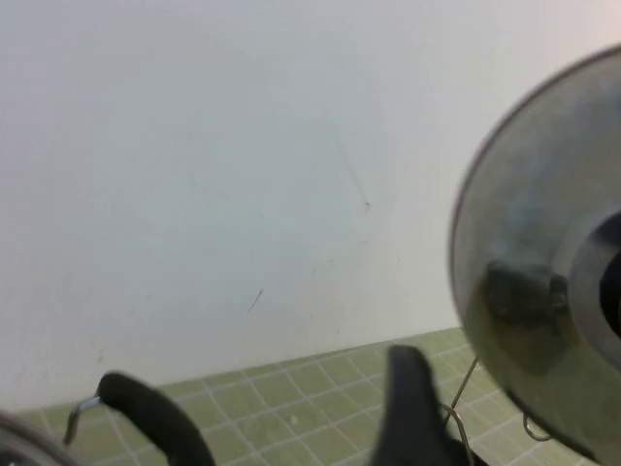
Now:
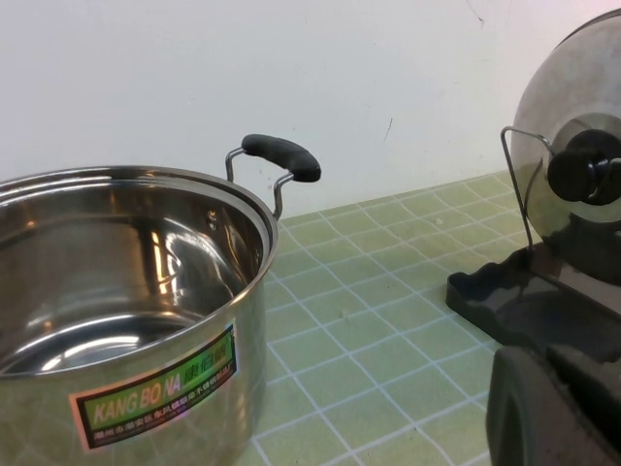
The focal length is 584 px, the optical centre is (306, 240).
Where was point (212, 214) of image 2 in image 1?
out of view
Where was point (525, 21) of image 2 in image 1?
[403, 214]
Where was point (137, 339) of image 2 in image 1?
out of view
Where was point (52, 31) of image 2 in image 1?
out of view
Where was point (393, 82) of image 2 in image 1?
[271, 257]
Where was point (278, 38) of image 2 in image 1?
[157, 201]
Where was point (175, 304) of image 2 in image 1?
out of view
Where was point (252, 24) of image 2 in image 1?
[129, 183]
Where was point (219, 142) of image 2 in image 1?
[50, 310]
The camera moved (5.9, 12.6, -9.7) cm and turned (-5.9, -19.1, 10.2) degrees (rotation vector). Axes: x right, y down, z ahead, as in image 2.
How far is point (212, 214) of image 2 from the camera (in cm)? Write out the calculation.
Same point in image 1: out of view, so can't triangulate
Estimated depth ≈ 43.7 cm
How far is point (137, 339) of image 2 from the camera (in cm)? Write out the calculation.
Same point in image 1: out of view, so can't triangulate
Estimated depth ≈ 46.9 cm
